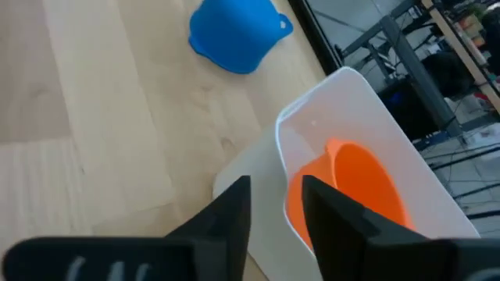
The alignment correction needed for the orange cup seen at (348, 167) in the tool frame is 66 millimetres to the right and 33 millimetres down.
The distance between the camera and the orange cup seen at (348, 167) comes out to 199 millimetres.
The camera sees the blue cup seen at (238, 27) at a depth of 205 millimetres.
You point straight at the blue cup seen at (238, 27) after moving 21 millimetres to the left and 71 millimetres up.
